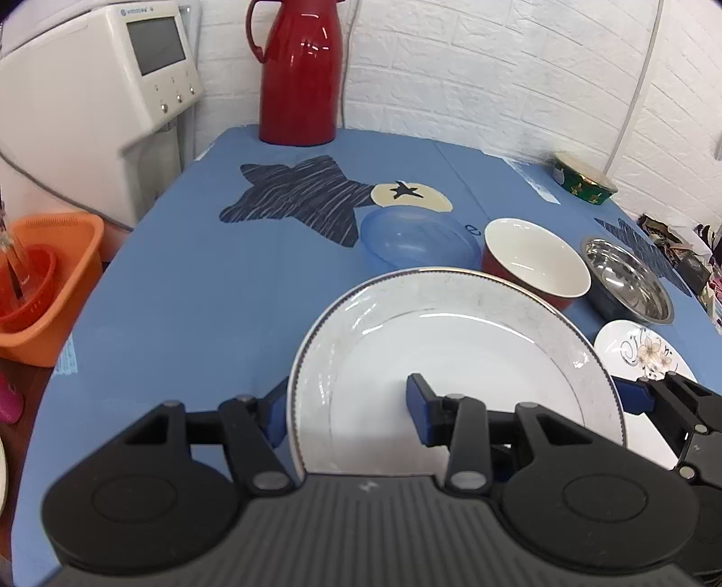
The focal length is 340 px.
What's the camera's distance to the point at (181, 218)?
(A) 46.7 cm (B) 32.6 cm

(B) 32.6 cm

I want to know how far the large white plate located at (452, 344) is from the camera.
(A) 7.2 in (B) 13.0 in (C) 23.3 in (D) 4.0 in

(A) 7.2 in

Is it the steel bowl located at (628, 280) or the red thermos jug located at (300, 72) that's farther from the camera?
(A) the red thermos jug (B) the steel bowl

(A) the red thermos jug

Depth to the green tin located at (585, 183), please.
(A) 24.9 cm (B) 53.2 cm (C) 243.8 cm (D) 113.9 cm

(B) 53.2 cm

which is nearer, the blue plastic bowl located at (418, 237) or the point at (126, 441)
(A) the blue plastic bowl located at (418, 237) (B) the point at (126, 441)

(B) the point at (126, 441)

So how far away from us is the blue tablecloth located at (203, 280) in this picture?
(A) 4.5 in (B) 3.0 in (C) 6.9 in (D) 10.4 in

(D) 10.4 in

